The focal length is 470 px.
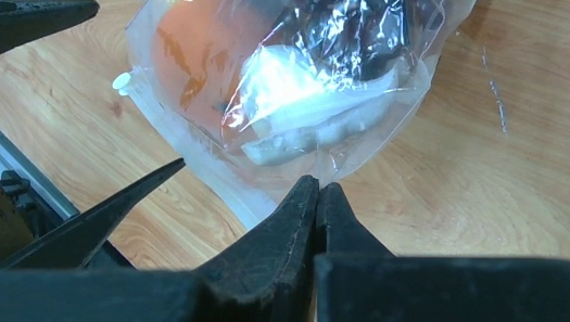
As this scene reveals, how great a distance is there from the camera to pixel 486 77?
210 millimetres

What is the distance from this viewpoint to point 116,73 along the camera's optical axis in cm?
42.6

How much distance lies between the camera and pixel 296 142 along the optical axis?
0.604 feet

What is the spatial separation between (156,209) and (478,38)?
0.282m

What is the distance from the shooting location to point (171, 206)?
37.9cm

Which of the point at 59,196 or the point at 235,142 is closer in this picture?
the point at 235,142

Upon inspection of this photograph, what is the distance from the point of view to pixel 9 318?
1.40 inches

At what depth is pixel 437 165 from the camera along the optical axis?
23.0 cm

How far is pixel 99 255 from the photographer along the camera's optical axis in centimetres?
45.2

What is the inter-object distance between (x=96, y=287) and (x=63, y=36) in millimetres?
519

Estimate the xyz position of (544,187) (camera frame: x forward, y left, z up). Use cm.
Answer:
(19.6, -11.5, -1.2)

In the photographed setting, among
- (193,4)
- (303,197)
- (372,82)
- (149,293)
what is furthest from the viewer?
(193,4)

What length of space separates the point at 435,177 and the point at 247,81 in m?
0.105

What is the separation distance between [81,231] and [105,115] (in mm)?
264

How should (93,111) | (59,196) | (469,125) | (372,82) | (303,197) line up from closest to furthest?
(303,197) → (372,82) → (469,125) → (93,111) → (59,196)

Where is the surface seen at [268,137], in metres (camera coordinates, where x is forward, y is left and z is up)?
(0.195, 0.006, 0.010)

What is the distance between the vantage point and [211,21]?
9.02 inches

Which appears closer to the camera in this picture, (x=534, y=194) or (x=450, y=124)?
(x=534, y=194)

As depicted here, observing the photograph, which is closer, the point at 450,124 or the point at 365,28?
the point at 365,28

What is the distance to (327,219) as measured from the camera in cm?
10.4

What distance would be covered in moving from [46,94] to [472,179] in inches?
18.23

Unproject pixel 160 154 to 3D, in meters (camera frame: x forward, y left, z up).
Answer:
(0.386, 0.098, 0.006)

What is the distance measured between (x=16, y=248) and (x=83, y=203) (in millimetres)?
264
